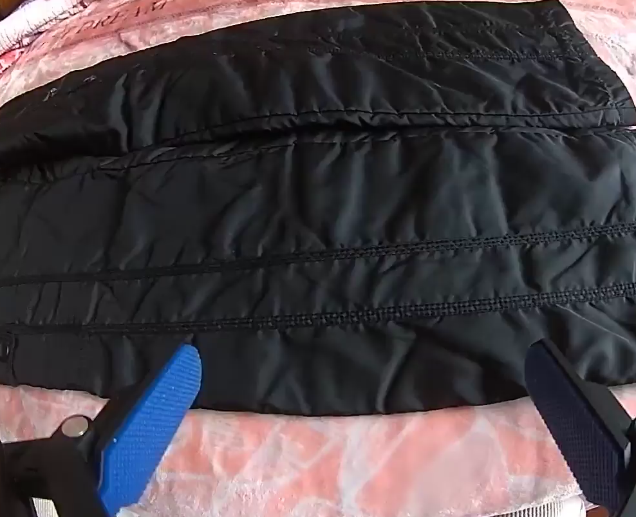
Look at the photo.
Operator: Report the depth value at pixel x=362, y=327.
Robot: 8.7 inches
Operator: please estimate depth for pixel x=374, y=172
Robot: 10.4 inches
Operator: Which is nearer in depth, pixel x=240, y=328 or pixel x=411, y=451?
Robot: pixel x=411, y=451
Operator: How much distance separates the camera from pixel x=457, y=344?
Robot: 8.0 inches
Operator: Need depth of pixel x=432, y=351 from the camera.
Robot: 8.1 inches
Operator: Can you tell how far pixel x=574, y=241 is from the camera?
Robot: 8.4 inches
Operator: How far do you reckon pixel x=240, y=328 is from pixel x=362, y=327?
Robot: 2.9 inches
